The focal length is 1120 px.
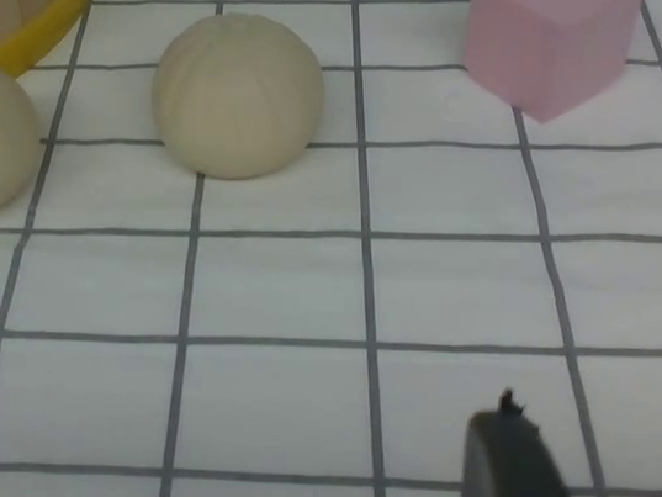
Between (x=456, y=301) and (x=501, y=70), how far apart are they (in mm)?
91

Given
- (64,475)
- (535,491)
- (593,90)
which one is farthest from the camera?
(593,90)

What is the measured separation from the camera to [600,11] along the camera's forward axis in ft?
1.10

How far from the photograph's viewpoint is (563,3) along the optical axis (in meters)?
0.34

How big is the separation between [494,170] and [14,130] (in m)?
0.14

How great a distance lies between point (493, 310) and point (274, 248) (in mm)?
62

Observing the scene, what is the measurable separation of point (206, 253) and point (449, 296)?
6.7 cm

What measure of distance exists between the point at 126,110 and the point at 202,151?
1.94 inches

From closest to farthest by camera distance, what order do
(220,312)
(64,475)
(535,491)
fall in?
1. (535,491)
2. (64,475)
3. (220,312)

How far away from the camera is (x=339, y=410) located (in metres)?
0.28

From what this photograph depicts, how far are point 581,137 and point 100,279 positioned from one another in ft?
0.50

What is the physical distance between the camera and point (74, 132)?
0.35m

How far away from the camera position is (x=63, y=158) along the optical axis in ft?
1.11

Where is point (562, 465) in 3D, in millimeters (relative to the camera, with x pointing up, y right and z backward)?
(-50, 52, -267)

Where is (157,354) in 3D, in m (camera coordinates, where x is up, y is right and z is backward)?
(-0.027, -0.045, -0.285)

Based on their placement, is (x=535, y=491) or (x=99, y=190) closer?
(x=535, y=491)

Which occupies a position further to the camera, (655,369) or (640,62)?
(640,62)

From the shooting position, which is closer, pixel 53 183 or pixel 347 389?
pixel 347 389

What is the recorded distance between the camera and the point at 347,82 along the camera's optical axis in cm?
37.0

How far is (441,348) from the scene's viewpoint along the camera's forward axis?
290mm

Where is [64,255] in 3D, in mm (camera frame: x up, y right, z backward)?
(-2, -75, -309)

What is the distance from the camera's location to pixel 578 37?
0.34m

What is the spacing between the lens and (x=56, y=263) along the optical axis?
0.31m
